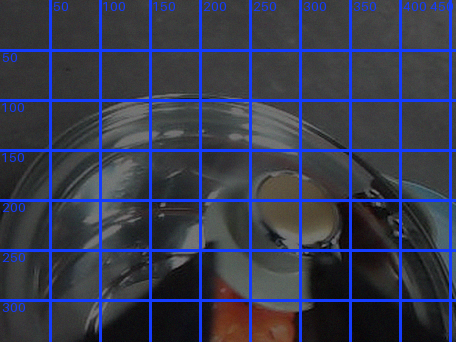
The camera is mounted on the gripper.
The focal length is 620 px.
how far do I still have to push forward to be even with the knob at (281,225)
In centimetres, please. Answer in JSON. {"estimate_cm": 11.9}
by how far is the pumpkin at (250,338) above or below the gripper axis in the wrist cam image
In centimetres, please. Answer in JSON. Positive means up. {"up_cm": -12.7}
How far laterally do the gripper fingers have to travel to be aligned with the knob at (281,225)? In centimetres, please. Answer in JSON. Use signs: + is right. {"right_cm": 0.7}
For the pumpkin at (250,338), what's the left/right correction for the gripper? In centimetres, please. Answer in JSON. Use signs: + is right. {"right_cm": -0.7}
